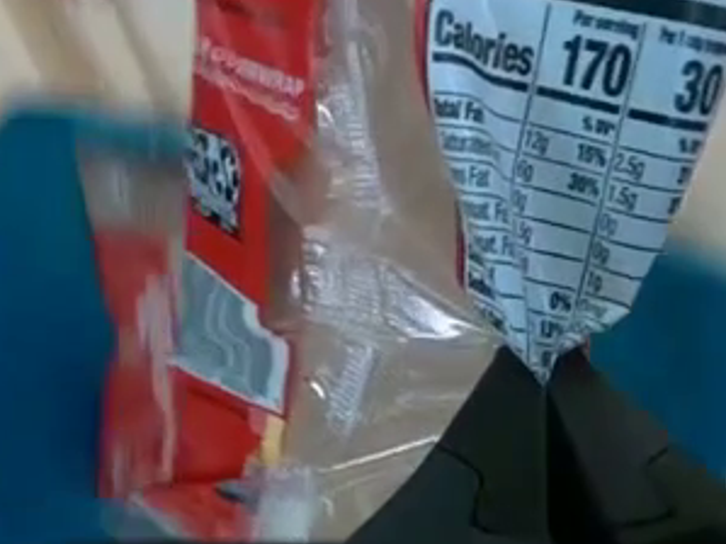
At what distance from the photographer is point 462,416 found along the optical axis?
0.08 metres

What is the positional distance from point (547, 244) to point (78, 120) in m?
0.23

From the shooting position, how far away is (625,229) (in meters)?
0.09

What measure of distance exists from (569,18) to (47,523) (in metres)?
0.30

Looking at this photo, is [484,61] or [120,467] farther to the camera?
[120,467]

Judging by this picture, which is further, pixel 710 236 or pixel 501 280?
pixel 710 236

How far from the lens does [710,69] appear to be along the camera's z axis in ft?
0.27

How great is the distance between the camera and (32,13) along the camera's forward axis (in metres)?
0.33

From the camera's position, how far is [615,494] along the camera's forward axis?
6.5 cm

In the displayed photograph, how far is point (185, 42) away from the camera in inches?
11.96

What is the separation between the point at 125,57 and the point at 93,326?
10.7 cm

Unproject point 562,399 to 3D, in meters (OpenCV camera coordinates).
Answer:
(0.022, 0.014, 0.086)

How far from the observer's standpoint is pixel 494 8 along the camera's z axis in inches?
3.53

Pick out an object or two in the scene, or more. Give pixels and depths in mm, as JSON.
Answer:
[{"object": "tray", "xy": [47, 355], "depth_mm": 308}, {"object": "nutrition panel", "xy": [593, 27], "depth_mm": 85}]

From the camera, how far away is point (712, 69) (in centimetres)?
8.2

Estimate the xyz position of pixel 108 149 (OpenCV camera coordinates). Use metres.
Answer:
(-0.090, -0.044, 0.287)

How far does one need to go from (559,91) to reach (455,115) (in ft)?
0.04
